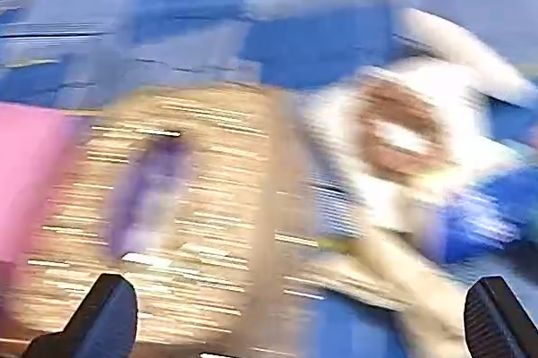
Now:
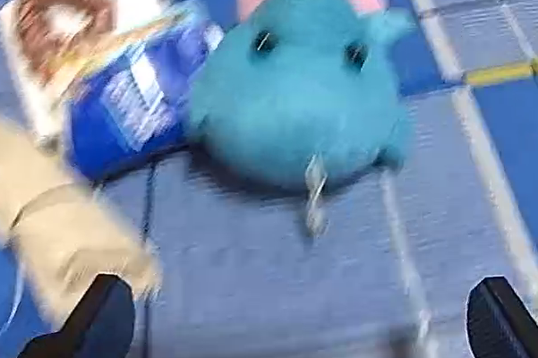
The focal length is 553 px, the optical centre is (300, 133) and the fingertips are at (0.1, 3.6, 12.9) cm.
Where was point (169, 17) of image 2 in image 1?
[516, 155]
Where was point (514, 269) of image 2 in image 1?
out of view
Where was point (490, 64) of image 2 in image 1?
out of view
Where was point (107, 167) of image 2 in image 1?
[458, 259]
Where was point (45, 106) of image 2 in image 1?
[392, 203]
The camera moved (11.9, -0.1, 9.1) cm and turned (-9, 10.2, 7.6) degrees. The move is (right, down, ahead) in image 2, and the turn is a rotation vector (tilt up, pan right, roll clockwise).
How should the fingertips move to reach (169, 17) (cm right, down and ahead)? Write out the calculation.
In image 1: (516, 155)
Lens distortion: too large to triangulate
Depth ≈ 22.5 cm
Right of the camera ≈ -5.5 cm
Down from the camera ≈ -4.9 cm
From the fingertips = (right, down, depth) - fingertips = (-5.5, -4.9, 22.5) - (0.1, 3.6, 12.9) = (-5.6, -8.5, 9.6) cm
Between the fingers? no
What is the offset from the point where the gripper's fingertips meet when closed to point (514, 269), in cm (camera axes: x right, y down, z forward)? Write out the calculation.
In image 1: out of view, so can't triangulate
Depth ≈ 17.5 cm
Right of the camera ≈ 7.3 cm
Down from the camera ≈ 4.7 cm
From the fingertips = (right, down, depth) - fingertips = (7.3, 4.7, 17.5) - (0.1, 3.6, 12.9) = (7.2, 1.1, 4.6) cm
Between the fingers? no
